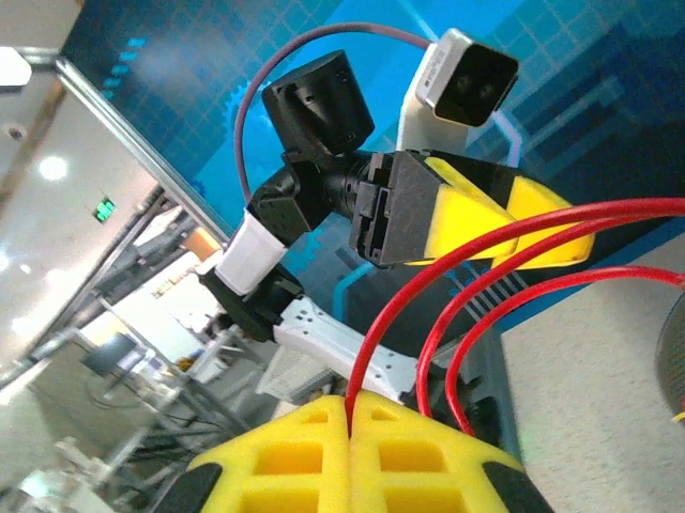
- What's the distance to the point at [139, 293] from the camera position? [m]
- 4.55 meters.
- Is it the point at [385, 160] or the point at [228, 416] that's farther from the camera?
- The point at [228, 416].
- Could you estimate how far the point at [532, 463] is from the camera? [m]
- 0.49 meters.
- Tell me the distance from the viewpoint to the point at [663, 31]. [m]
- 0.57 meters.
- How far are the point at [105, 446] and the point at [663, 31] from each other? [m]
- 3.48 meters.
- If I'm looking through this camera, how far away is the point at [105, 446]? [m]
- 2.86 meters.
